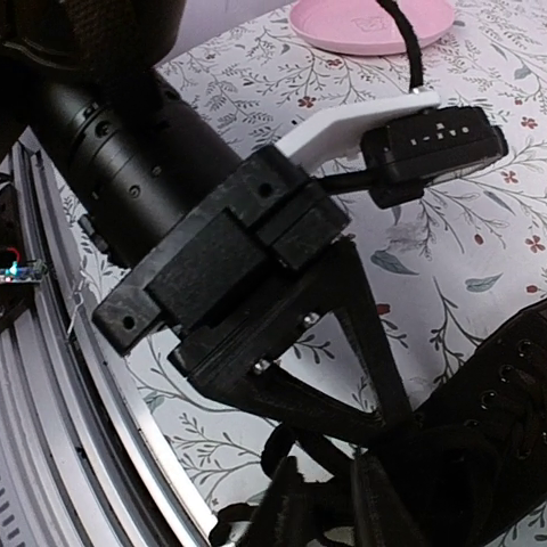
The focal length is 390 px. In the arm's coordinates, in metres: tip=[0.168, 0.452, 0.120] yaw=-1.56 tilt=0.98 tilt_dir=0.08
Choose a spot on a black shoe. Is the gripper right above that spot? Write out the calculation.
Black shoe: at (521, 418)
Spot straight below the gripper: (352, 475)
Offset right in the picture ~ 0.078 m
Offset up in the picture ~ 0.016 m
Picture right, in the arm's axes = (cos(yaw), sin(yaw)) = (cos(-1.56), sin(-1.56)) = (0.011, -1.000)
Picture up, in the arm's axes = (-sin(yaw), cos(yaw)) = (1.000, 0.011)
Move = offset right * picture right + offset up * picture up = 0.078 * (0.011, -1.000) + 0.016 * (1.000, 0.011) = (0.017, -0.078) m
Target = tip + move = (0.168, 0.452) + (0.017, -0.078) = (0.185, 0.374) m
Length of the move = sqrt(0.017**2 + (-0.078)**2) = 0.080 m
Lined up (within 0.02 m)? 0.080 >= 0.02, so no
